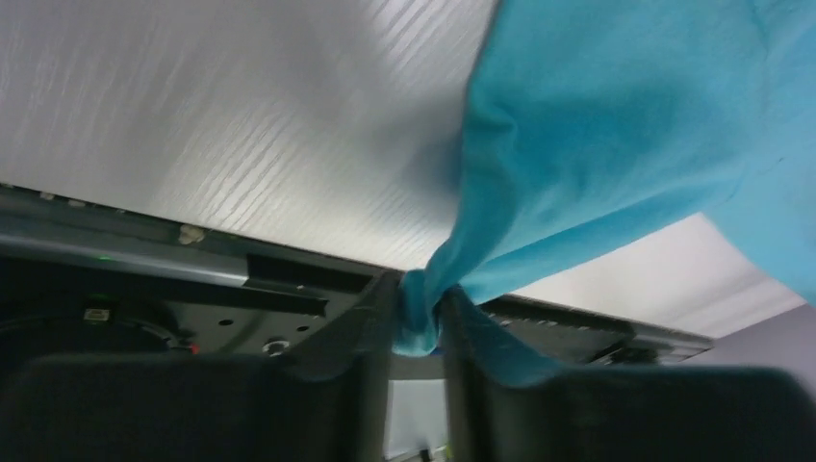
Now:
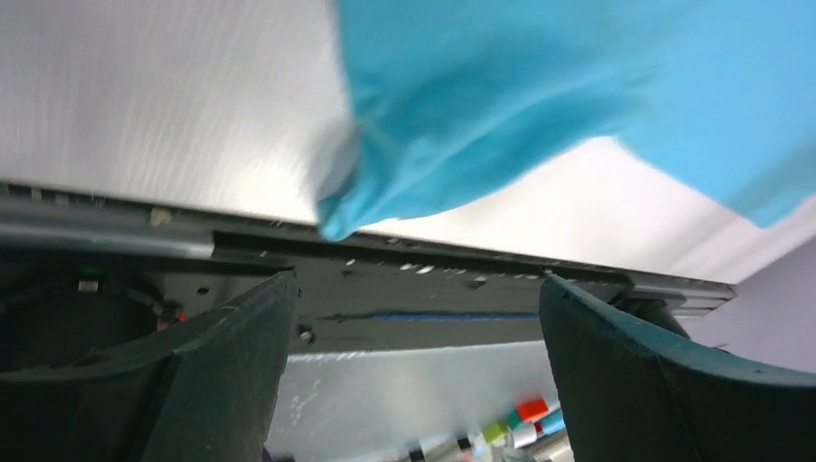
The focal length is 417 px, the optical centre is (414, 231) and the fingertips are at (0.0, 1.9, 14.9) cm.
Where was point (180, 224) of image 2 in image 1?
[211, 243]
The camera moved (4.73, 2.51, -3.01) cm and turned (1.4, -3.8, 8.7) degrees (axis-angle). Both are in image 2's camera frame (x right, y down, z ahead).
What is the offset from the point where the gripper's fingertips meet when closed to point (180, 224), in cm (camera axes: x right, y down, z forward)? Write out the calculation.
In image 1: (211, 243)
Lens distortion: small
Corrected for the turn = (211, 243) rotated by (-1.4, 3.8, -8.7) degrees = (249, 280)
Disparity in x = 249 - 180 = 69 px
Pixels from centre = 249 - 414 = -165 px
Depth = (focal length * move right - pixels from centre * move ahead) / disparity = (417 * 4.73 - (-165) * (-3.01)) / 69 = (1972.41 - 496.65) / 69 = 1475.76 / 69 = 21.4 cm
Right of the camera ≈ -12.2 cm
Down from the camera ≈ -0.3 cm
From the fingertips = (right, down, depth) - fingertips = (-12.2, -0.3, 21.4) - (0.0, 1.9, 14.9) = (-12.2, -2.2, 6.5) cm
Between the fingers? no
